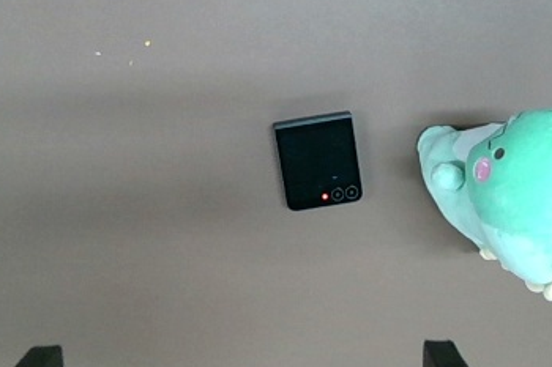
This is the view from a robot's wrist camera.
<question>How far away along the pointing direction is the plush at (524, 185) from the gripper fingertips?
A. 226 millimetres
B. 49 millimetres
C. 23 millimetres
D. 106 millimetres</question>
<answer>A.</answer>
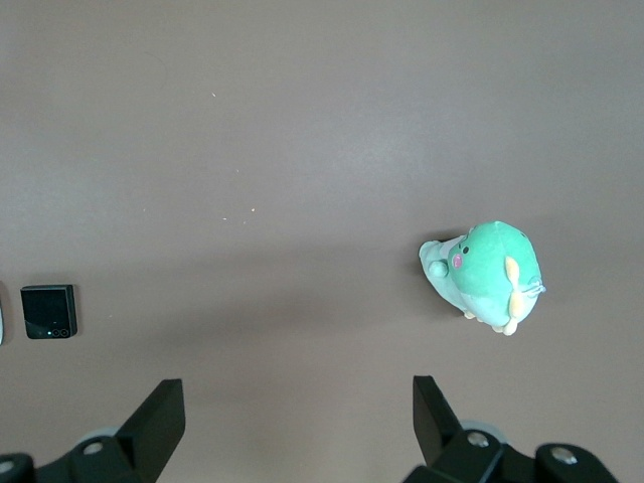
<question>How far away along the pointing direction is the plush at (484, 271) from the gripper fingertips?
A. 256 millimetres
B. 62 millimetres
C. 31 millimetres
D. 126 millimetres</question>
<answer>A.</answer>
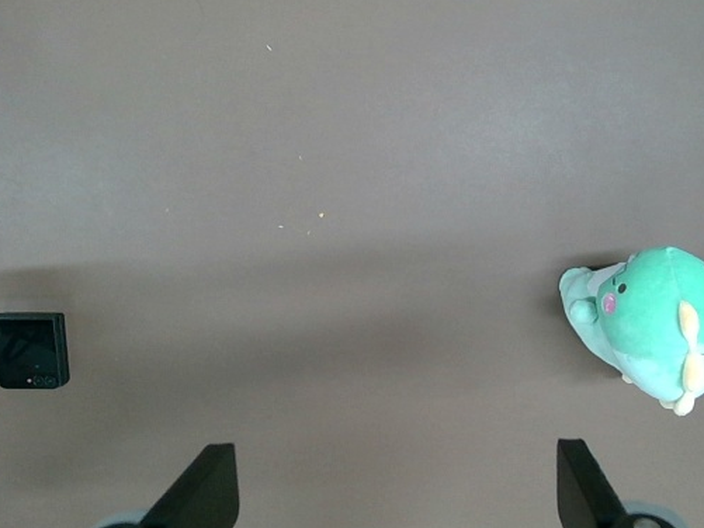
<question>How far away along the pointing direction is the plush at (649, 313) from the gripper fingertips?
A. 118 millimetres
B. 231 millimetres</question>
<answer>B.</answer>
